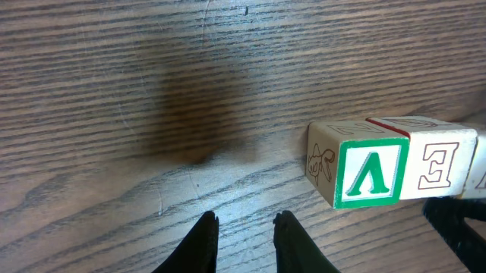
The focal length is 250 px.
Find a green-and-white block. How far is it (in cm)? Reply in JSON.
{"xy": [357, 151], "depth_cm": 9.4}
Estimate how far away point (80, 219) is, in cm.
11.8
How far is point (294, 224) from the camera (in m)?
0.079
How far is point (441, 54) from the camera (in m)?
0.119
